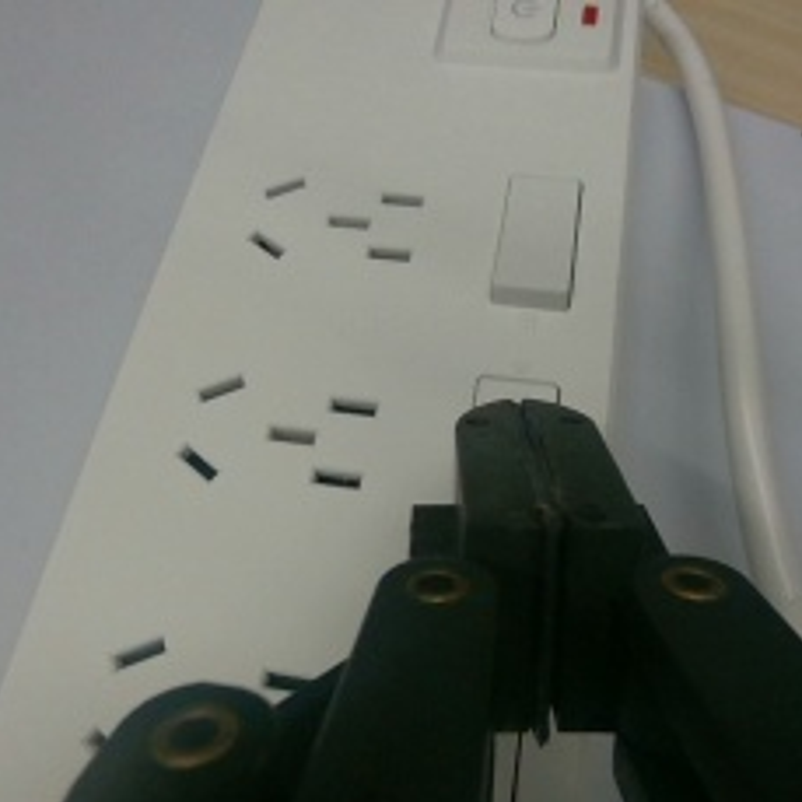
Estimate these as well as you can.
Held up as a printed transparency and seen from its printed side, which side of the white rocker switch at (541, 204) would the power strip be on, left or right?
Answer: left
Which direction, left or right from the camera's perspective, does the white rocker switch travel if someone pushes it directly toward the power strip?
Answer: left
